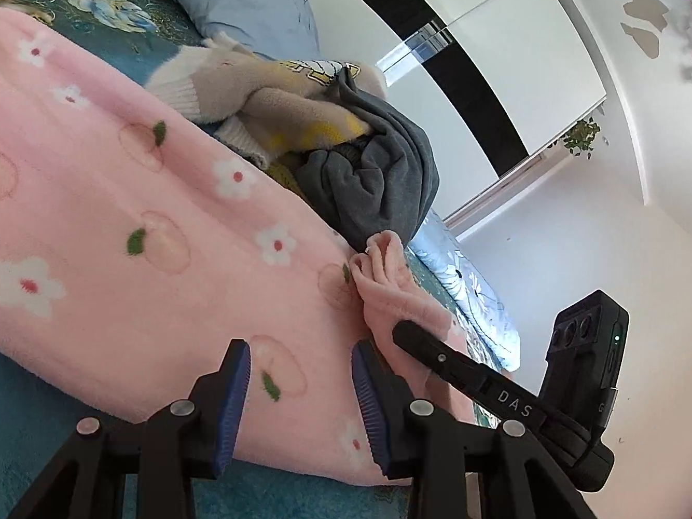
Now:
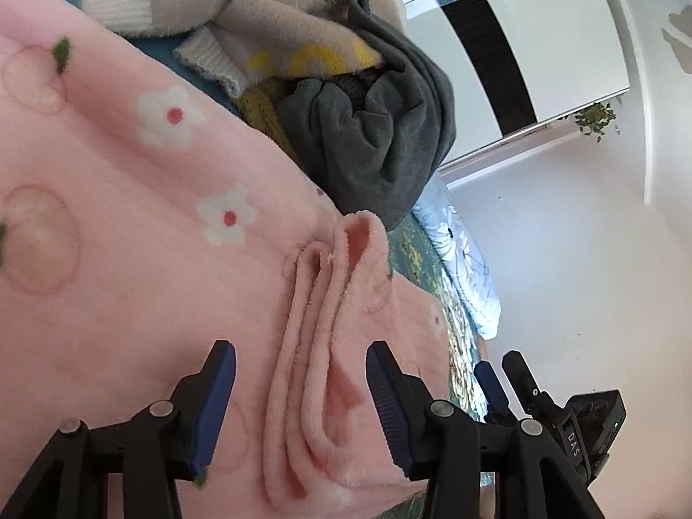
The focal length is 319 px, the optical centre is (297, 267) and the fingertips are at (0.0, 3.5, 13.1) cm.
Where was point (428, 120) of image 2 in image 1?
[411, 169]
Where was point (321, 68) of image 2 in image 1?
[325, 141]
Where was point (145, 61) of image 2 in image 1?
[211, 140]
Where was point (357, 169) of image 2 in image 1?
[361, 212]
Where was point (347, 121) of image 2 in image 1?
[350, 178]
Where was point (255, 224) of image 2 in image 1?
[296, 250]
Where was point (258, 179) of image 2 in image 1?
[294, 221]
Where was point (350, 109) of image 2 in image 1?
[350, 169]
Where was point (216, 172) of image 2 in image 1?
[266, 214]
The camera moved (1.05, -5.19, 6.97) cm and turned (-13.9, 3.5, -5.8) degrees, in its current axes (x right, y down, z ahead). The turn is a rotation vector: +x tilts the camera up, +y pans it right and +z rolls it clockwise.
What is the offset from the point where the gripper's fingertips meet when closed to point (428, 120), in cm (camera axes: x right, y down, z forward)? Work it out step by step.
Same point in image 1: (411, 169)
Lens distortion: too large to triangulate
Estimated depth: about 25.3 cm
Right of the camera: about 11.9 cm
Down from the camera: about -13.4 cm
Offset = (right, down, depth) - fingertips = (11.9, -13.4, 25.3) - (0.0, 3.5, 13.1) = (11.9, -16.9, 12.2) cm
Would the fingertips close on that exact spot? no
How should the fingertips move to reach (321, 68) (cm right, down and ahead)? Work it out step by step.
Same point in image 1: (325, 141)
Lens distortion: too large to triangulate
Estimated depth: about 23.6 cm
Right of the camera: about 2.1 cm
Down from the camera: about -17.1 cm
Offset = (right, down, depth) - fingertips = (2.1, -17.1, 23.6) - (0.0, 3.5, 13.1) = (2.1, -20.6, 10.5) cm
Would the fingertips close on that exact spot? no
